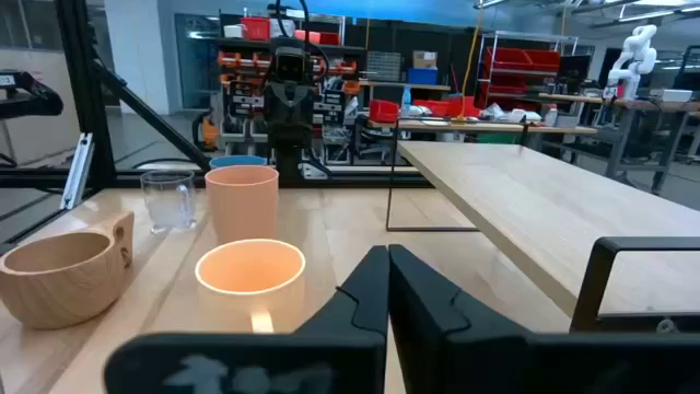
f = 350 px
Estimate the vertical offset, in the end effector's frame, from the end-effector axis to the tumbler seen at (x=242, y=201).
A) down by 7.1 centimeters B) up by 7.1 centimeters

A)

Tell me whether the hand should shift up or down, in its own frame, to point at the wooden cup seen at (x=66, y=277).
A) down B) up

A)

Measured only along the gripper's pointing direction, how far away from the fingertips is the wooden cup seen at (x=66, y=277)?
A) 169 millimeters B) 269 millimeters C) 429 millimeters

A)

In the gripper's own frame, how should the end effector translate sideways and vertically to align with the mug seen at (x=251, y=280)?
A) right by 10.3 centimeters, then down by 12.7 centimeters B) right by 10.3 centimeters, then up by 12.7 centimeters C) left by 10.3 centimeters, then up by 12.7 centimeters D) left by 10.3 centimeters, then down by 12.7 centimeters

D)

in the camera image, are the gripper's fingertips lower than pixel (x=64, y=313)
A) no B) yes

A)

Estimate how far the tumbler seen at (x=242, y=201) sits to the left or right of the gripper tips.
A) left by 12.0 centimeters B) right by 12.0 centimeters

A)

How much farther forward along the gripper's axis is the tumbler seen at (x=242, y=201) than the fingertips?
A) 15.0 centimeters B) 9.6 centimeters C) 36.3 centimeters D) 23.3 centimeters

D)

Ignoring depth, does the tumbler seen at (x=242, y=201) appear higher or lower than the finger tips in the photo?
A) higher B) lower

A)

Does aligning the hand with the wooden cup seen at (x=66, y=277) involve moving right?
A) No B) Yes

A)

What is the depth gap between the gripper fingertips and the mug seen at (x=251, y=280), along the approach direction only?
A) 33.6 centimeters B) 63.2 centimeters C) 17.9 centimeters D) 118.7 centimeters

C)

